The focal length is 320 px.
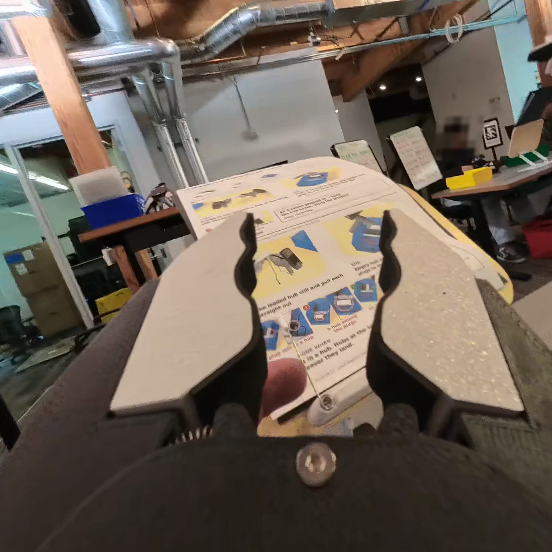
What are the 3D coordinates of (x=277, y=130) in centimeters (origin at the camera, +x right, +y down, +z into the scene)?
(5.2, -211.3, 442.9)

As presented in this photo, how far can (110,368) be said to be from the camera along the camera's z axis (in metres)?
0.07

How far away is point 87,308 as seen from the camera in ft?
12.42

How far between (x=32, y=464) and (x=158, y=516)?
26 millimetres

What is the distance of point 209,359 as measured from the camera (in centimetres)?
7.3

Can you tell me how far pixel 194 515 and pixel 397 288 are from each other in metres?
0.06

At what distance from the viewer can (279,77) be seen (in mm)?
4339

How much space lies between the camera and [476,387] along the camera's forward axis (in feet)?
0.20

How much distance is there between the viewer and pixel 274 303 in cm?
33.3

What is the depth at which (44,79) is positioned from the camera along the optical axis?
220.0 cm

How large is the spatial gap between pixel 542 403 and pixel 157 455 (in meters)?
0.07

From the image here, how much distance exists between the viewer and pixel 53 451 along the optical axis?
0.208 feet

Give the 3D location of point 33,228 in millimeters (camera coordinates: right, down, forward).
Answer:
(-3419, -752, 5146)

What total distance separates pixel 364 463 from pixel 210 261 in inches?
2.65

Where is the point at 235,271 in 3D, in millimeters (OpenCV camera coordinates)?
(-11, -2, 96)

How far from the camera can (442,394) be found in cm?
6.1
